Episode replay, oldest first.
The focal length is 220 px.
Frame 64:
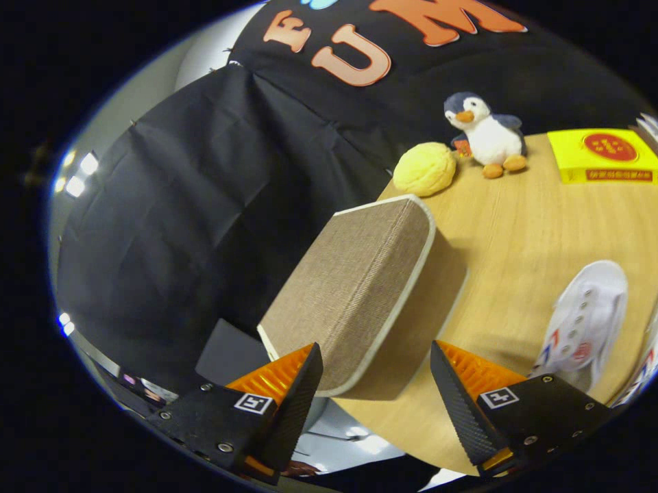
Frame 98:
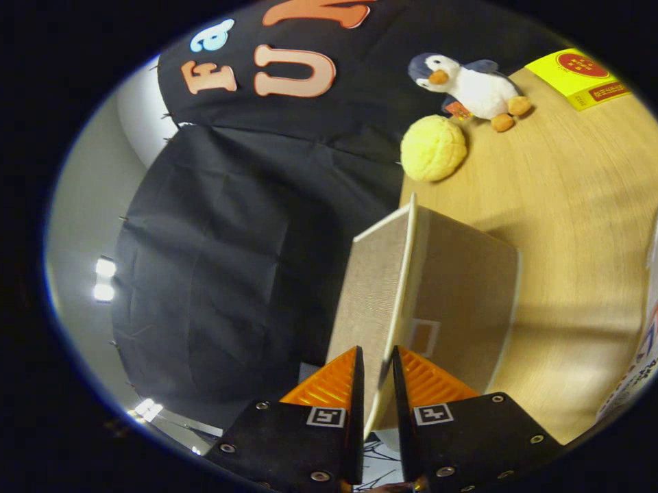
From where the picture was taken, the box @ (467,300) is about 18.6 cm away.
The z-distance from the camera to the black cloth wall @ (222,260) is 88.6 cm.
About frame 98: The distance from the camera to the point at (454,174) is 42.1 cm.
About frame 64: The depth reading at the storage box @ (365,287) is 21.5 cm.
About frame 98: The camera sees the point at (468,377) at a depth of 17.6 cm.
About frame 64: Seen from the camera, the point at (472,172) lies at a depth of 45.3 cm.
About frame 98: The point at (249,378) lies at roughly 85.0 cm from the camera.
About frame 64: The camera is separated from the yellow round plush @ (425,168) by 46.0 cm.
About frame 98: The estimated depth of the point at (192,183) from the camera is 88.8 cm.
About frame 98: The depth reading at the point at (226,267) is 88.5 cm.
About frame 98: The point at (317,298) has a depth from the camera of 93.9 cm.
